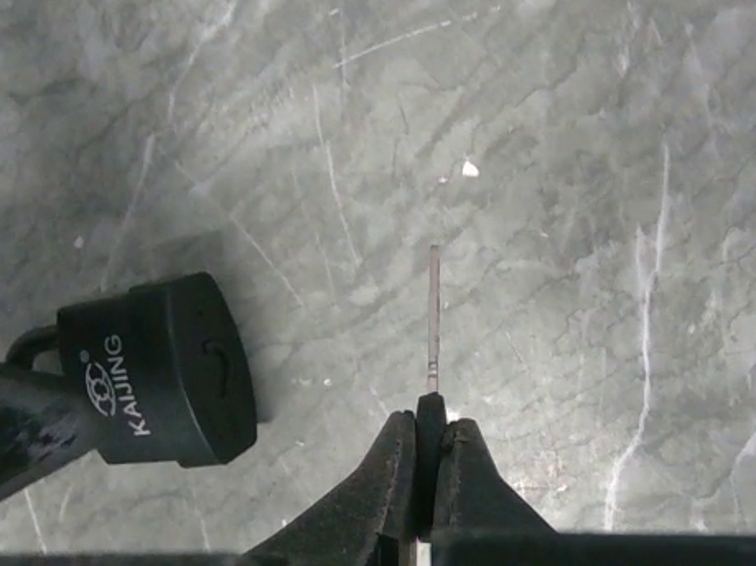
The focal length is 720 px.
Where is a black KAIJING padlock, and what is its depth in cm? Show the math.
Position in the image: (150, 352)
Endpoints: (132, 288), (183, 465)
Apparent span = √((183 - 132)² + (465 - 288)²) = 184 px
Physical span ≈ 5.4 cm
Depth = focal length × physical span / apparent span = 720 × 5.4 / 184 = 21.1 cm
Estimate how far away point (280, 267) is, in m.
0.217
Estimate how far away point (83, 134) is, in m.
0.223
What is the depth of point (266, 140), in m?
0.208
